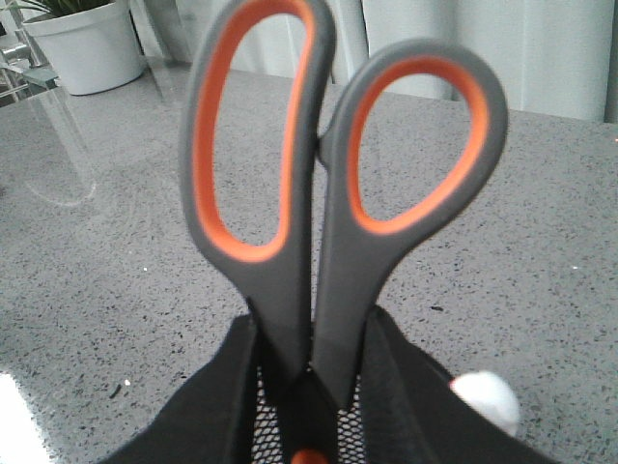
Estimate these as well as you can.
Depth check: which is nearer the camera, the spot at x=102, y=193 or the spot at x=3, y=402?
Should be the spot at x=3, y=402.

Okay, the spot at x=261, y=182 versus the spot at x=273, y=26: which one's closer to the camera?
The spot at x=261, y=182 is nearer the lens.

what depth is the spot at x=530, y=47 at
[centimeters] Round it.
I'd say 44 centimeters.

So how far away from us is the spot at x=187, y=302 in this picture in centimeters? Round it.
Depth: 32 centimeters.

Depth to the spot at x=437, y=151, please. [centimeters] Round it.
Around 44 centimeters.

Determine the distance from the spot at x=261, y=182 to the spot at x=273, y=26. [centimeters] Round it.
About 37 centimeters apart.

